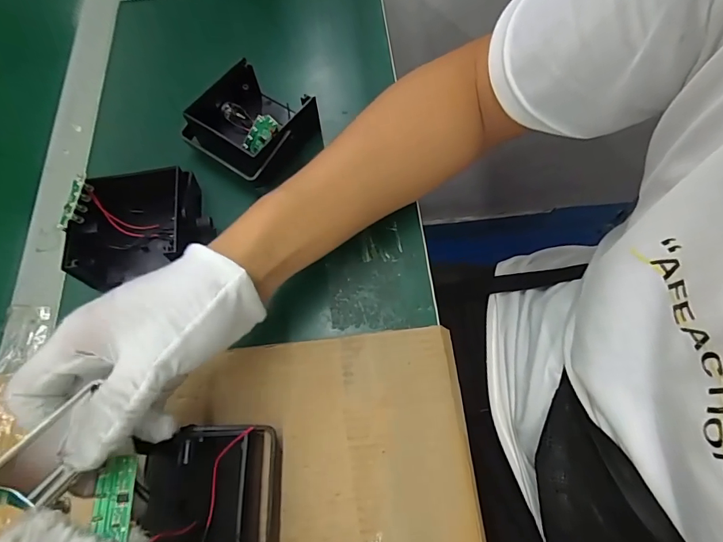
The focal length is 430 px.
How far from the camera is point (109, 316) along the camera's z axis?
21.8 centimetres

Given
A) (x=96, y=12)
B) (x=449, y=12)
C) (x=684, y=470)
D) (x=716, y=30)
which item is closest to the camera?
(x=716, y=30)

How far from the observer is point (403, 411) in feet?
0.991

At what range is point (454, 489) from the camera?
0.282m

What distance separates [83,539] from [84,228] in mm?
230

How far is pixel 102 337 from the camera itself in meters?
0.217

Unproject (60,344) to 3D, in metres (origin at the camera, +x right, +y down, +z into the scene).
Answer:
(-0.153, 0.037, 0.219)

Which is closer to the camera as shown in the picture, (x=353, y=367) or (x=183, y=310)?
(x=183, y=310)

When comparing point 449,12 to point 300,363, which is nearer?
point 300,363

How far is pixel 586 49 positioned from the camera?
0.249m

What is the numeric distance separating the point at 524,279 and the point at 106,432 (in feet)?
1.364

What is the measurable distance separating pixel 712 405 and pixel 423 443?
0.162m

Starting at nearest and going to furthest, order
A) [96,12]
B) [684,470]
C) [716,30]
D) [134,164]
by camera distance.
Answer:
[716,30] < [684,470] < [134,164] < [96,12]

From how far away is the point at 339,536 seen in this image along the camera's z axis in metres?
0.271

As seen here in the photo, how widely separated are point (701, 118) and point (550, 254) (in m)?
0.322

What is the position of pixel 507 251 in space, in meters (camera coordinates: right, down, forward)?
(0.424, -0.058, 1.253)

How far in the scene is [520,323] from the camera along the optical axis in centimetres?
46.6

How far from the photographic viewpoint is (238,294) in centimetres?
24.2

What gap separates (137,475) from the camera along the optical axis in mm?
237

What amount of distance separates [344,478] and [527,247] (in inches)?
43.86

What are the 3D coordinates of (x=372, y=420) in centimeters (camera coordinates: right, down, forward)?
(0.8, 10.4, 29.9)

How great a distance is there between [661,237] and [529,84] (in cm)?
12.9
